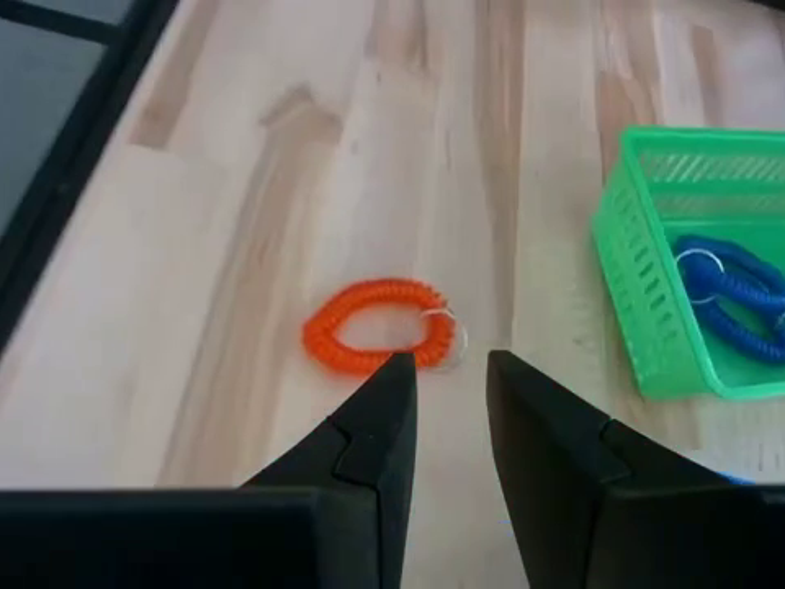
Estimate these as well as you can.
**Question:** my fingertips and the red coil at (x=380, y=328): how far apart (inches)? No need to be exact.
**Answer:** Around 4 inches.

